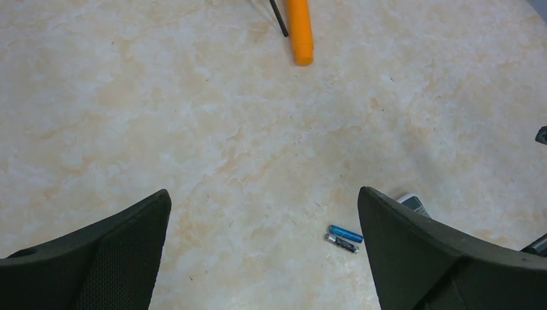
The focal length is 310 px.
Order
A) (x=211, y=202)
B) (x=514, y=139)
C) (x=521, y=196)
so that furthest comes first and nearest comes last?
(x=514, y=139) > (x=521, y=196) > (x=211, y=202)

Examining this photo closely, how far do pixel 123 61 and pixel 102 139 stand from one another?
118mm

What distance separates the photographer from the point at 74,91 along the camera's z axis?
1.310 feet

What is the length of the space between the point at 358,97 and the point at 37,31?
46.4 cm

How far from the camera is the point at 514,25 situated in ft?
1.93

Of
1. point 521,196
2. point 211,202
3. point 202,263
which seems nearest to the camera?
point 202,263

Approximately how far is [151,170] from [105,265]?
0.32m

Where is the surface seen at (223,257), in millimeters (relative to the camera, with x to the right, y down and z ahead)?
(-59, 122, 369)

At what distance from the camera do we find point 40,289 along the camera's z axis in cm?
5.9

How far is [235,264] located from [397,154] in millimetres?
274

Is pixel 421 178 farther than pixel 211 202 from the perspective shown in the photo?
Yes

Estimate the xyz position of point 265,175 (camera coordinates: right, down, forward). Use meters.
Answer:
(-0.011, 0.026, 0.410)

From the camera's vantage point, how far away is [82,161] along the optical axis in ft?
1.23

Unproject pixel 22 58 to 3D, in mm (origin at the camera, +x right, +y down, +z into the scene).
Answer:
(-334, -129, 401)

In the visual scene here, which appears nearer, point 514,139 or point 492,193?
point 492,193

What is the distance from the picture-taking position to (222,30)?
1.541 ft

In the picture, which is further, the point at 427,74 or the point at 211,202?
the point at 427,74

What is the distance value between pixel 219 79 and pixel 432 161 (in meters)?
0.33

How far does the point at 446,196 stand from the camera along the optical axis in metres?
0.45

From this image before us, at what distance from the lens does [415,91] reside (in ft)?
1.63

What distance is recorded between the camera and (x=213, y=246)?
0.37m

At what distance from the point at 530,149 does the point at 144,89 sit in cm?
59.4

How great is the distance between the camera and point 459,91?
514 mm
